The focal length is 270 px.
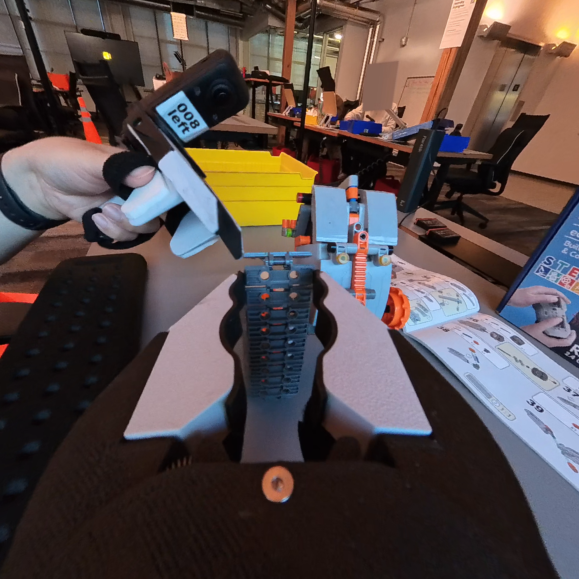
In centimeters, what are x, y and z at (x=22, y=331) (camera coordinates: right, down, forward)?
(-23.2, 3.7, 22.6)

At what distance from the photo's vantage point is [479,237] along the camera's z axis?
595 millimetres

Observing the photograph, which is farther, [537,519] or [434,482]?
[537,519]

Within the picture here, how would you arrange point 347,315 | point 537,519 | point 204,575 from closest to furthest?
1. point 204,575
2. point 347,315
3. point 537,519

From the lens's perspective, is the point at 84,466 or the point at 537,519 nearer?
the point at 84,466

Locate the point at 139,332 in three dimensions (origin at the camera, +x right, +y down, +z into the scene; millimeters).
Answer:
(-149, 43, 261)

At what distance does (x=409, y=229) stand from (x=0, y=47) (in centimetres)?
829.1

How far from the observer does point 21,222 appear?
23.4cm

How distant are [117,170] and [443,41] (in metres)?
3.906

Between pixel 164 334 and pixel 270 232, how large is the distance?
437 mm

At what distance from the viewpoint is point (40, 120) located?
2.496m

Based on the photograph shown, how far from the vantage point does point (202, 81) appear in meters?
0.232

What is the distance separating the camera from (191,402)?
0.068 meters

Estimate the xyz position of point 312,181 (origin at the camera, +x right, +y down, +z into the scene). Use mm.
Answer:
(42, -197, 502)

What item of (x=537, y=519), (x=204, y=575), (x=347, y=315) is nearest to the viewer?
(x=204, y=575)

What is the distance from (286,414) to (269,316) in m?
0.099

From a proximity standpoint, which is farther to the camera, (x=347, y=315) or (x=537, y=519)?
(x=537, y=519)

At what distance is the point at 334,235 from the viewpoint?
201 mm

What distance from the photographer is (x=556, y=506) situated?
7.01 inches

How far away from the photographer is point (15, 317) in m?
0.381

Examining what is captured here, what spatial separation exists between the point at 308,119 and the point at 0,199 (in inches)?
159.52

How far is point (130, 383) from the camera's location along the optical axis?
0.073 meters
